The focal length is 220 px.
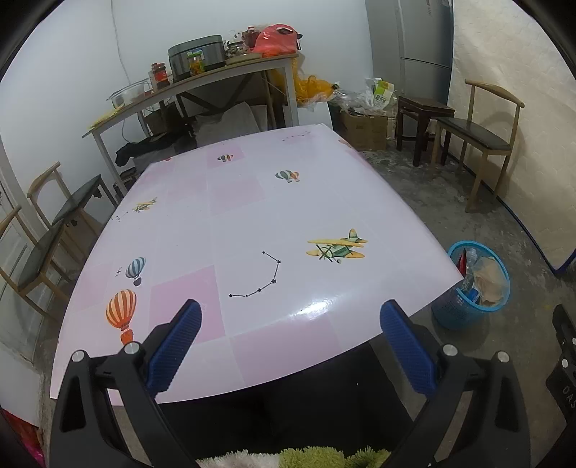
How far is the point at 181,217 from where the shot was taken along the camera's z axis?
35.4cm

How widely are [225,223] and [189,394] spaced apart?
9.27 inches

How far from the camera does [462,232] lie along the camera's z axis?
32.61 inches

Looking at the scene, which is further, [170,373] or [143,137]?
[143,137]

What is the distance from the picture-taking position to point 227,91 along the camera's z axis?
157.0 cm

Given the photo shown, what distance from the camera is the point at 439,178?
1154mm

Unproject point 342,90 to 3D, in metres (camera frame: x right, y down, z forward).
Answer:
(0.524, -1.450, 1.717)

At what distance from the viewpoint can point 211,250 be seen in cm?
28.1

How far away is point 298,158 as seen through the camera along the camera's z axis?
1.463 feet

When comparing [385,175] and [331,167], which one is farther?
[385,175]

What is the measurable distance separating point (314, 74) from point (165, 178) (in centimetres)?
200.9

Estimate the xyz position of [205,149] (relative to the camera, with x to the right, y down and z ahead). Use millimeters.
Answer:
(-253, -284, 602)

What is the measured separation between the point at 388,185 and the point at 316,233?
0.166m

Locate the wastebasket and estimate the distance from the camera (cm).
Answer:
(472, 288), 48.9 cm

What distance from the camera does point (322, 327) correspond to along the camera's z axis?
188mm

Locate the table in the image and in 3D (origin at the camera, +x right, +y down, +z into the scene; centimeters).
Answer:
(234, 216), at (-8.0, -3.9, 32.7)

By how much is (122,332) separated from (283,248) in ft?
0.767

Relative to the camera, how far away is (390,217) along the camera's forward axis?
0.279 metres

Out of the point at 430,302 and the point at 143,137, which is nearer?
the point at 430,302
